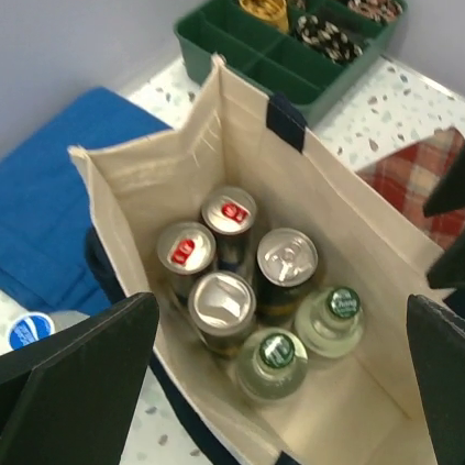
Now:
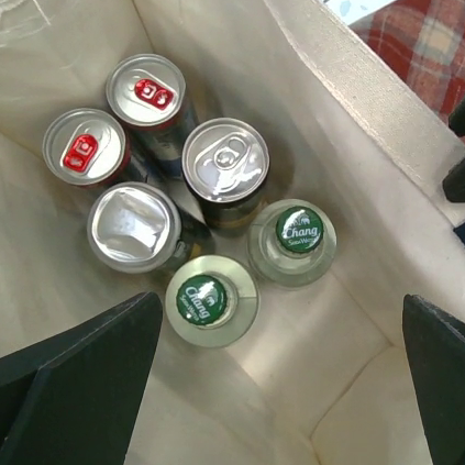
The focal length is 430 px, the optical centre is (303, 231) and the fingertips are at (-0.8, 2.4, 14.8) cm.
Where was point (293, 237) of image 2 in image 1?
[340, 306]
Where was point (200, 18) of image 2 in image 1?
[269, 167]
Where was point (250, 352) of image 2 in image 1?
[287, 424]
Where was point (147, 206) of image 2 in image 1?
[234, 287]
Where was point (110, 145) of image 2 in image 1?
[203, 247]
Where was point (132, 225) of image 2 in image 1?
[224, 300]
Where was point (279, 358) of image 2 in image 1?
[312, 431]
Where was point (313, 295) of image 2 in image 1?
[339, 375]
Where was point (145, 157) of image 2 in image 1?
[217, 259]
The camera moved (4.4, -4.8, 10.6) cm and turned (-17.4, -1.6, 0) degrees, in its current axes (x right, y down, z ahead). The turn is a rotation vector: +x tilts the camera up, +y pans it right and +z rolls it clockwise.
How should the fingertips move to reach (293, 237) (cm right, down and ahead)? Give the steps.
In image 1: (340, 306)
Lens distortion: small
With the camera's turn undone = (340, 306) rotated by (17.4, 1.6, 0) degrees = (352, 174)
Disparity in y = 174 - 237 = -63 px
Pixels from centre = 174 - 231 = -57 px
Depth = (focal length * move down - pixels from centre * move ahead) / disparity = (430 * (-4.8) - (-57) * 10.6) / (-63) = (-2064 - (-604.2)) / (-63) = -1459.8 / (-63) = 23.2 cm
Right of the camera = (x - centre x) * depth / focal length = (293 - 303) * 23.2 / 430 = -0.5 cm
Down from the camera = (y - centre y) * depth / focal length = (237 - 231) * 23.2 / 430 = 0.3 cm
From the fingertips = (right, down, depth) - fingertips = (-0.5, 0.3, 23.2) - (-0.8, 2.4, 14.8) = (0.3, -2.1, 8.4) cm
Between the fingers? no
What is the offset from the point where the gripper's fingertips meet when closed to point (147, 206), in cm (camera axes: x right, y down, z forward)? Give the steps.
In image 1: (234, 287)
Lens distortion: small
With the camera's turn undone = (234, 287) rotated by (17.4, 1.6, 0) degrees = (246, 155)
Disparity in x = 246 - 147 = 99 px
Pixels from centre = 246 - 303 = -57 px
Depth = (focal length * move right - pixels from centre * move ahead) / disparity = (430 * 4.4 - (-57) * 10.6) / 99 = (1892 - (-604.2)) / 99 = 2496.2 / 99 = 25.2 cm
Right of the camera = (x - centre x) * depth / focal length = (147 - 303) * 25.2 / 430 = -9.1 cm
Down from the camera = (y - centre y) * depth / focal length = (206 - 231) * 25.2 / 430 = -1.5 cm
From the fingertips = (right, down, depth) - fingertips = (-9.1, -1.5, 25.2) - (-0.8, 2.4, 14.8) = (-8.3, -3.9, 10.4) cm
Between the fingers? no
